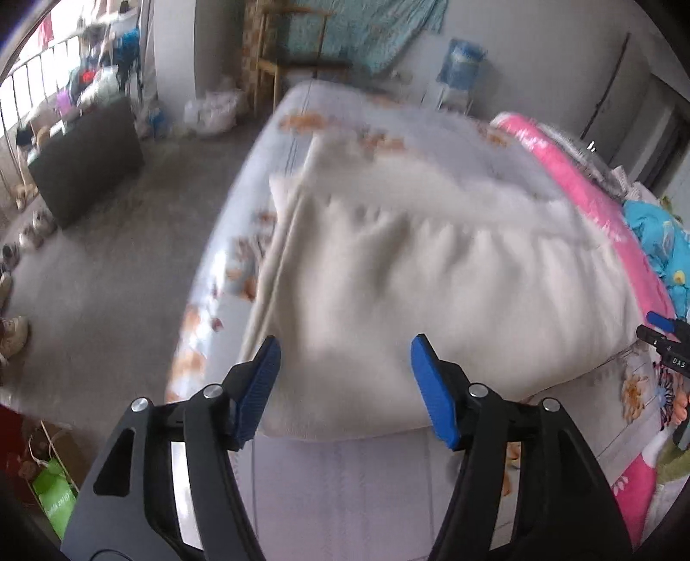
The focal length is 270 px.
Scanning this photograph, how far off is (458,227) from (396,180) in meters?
0.07

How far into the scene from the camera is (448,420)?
6.7cm

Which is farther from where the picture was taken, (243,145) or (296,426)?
(243,145)

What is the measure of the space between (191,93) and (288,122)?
1.33 meters

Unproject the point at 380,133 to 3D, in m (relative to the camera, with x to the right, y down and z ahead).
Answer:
(0.051, -0.223, 0.369)

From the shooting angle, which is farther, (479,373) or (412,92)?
(412,92)

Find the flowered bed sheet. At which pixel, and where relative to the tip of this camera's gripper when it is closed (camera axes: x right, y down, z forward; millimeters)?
(345, 471), offset (-1, 77, -7)

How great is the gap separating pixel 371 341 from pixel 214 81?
1.78m

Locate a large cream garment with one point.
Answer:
(431, 285)

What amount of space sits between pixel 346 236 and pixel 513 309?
0.13 metres

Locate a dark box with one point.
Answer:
[86, 160]

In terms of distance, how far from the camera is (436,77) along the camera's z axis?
145.7 cm

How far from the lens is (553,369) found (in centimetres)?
13.3

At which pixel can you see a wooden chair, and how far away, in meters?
(285, 65), 0.899 meters

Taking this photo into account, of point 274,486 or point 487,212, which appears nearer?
point 274,486

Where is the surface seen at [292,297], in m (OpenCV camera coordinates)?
(-0.033, 0.012, 0.158)

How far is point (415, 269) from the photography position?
7.03 inches

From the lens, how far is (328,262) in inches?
6.82

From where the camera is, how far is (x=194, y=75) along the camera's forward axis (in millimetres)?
958

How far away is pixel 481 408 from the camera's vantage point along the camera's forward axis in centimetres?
6.6

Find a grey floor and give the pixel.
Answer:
(108,281)

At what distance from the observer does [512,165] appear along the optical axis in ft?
1.42
